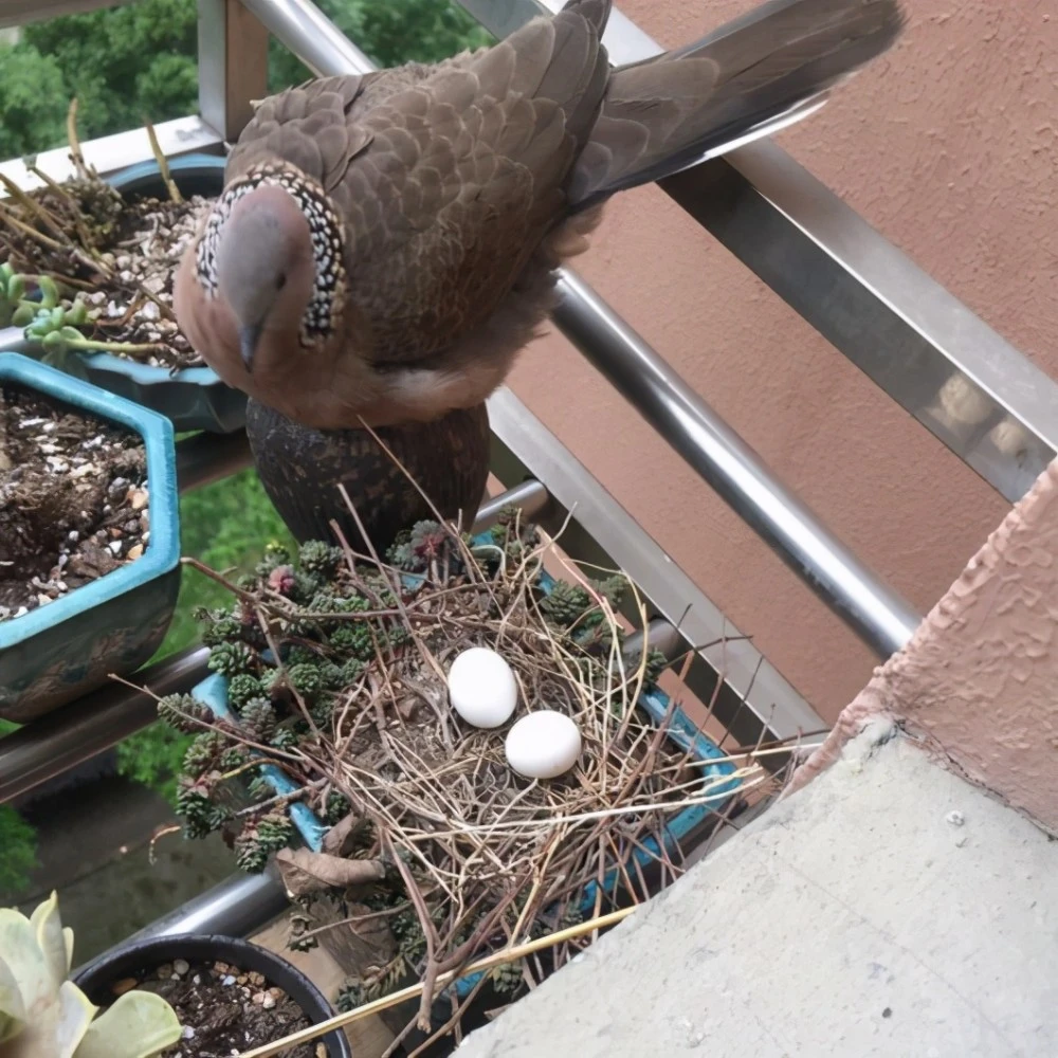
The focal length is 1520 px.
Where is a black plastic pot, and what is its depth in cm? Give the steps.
Location: (369, 473)
Endpoints: (259, 473), (488, 471)
Size in pixels = sqrt((488 - 259)^2 + (473 - 471)^2) = 229 px
True size: about 8.0 cm
Depth = focal length * true size / size in pixels = 1520 * 8.0 / 229 = 53.1 cm
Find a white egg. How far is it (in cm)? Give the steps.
Location: (482, 688)
Endpoints: (468, 650), (497, 726)
Size in pixels = sqrt((497 - 468)^2 + (726 - 650)^2) = 81 px
True size: about 2.6 cm
Depth = focal length * true size / size in pixels = 1520 * 2.6 / 81 = 48.8 cm
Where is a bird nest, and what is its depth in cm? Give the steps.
Location: (426, 764)
Endpoints: (211, 662), (718, 806)
Size in pixels = sqrt((718 - 211)^2 + (806 - 662)^2) = 527 px
True size: about 16.7 cm
Depth = focal length * true size / size in pixels = 1520 * 16.7 / 527 = 48.2 cm
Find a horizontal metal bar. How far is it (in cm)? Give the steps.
Location: (732, 468)
Endpoints: (561, 277), (904, 642)
Size in pixels = sqrt((904 - 561)^2 + (642 - 277)^2) = 501 px
True size: about 17.7 cm
Depth = focal length * true size / size in pixels = 1520 * 17.7 / 501 = 53.7 cm
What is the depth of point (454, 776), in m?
0.478
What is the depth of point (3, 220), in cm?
61.4
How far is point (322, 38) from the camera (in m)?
0.596
